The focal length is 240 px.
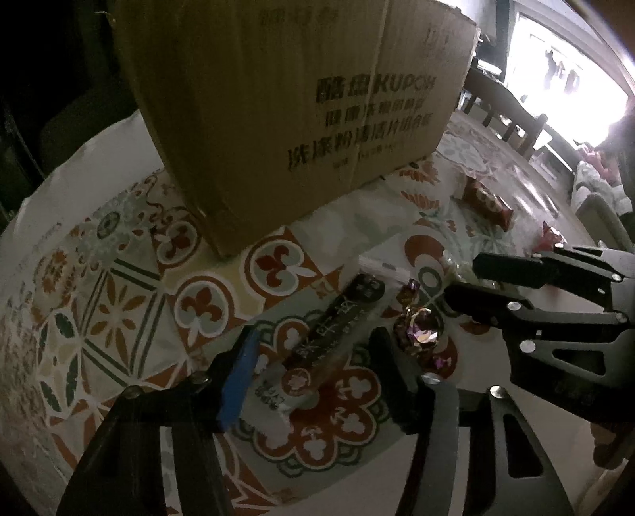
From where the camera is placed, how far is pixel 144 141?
23.1 cm

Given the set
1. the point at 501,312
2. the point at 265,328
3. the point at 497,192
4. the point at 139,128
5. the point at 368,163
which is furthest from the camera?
the point at 139,128

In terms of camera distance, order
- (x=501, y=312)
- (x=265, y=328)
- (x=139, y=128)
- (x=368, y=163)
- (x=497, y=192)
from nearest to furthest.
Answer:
(x=501, y=312)
(x=265, y=328)
(x=368, y=163)
(x=497, y=192)
(x=139, y=128)

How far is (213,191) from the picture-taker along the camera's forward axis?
9.7 centimetres

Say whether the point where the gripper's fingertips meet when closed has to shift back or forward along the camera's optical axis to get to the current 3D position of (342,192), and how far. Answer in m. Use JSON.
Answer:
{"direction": "forward", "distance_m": 0.036}

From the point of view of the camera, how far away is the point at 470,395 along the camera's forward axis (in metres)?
0.065

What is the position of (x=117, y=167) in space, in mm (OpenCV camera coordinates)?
(-243, -127, 207)

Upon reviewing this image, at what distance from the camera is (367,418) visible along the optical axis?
0.104m

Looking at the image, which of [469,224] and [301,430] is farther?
[469,224]

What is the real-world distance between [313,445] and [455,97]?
0.267m

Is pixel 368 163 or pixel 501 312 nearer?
pixel 501 312

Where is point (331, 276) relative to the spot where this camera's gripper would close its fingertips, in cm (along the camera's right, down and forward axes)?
(1.0, -3.1, 1.2)

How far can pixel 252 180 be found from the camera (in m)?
0.107

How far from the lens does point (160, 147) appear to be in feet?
0.223

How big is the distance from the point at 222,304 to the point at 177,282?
0.120 ft

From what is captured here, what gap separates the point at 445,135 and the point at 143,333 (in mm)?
358

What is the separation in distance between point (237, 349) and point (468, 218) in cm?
19.3

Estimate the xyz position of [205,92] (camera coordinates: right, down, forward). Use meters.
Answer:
(-0.036, -0.059, 0.059)

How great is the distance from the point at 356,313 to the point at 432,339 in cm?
4.2

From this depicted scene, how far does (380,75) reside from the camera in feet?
0.301

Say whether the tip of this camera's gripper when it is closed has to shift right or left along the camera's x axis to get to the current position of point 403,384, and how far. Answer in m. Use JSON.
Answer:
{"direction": "right", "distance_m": 0.031}

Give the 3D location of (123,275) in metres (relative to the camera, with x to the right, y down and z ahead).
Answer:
(-0.140, 0.004, 0.139)

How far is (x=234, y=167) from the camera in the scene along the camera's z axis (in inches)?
3.70

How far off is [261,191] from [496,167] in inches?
11.09

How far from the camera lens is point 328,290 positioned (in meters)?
0.138

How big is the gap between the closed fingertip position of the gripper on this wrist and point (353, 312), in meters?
0.028

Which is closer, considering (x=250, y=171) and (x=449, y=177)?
(x=250, y=171)
